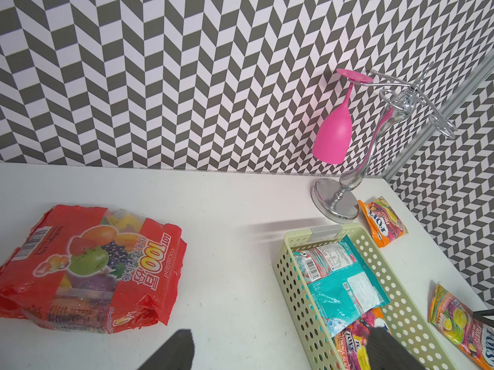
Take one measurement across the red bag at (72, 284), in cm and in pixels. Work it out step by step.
Actual size ≈ 15.4 cm
Opposite edges: (67, 329), (81, 207)
Apparent size = sqrt((81 - 67)^2 + (329 - 207)^2) = 123 px
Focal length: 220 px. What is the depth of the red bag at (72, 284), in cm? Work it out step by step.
Depth = focal length * actual size / apparent size = 220 * 15.4 / 123 = 27.5 cm
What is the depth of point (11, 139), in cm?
35.0
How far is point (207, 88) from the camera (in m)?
0.401
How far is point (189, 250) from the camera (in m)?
0.389
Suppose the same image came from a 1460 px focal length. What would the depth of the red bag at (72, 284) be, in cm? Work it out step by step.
Depth = focal length * actual size / apparent size = 1460 * 15.4 / 123 = 182.8 cm
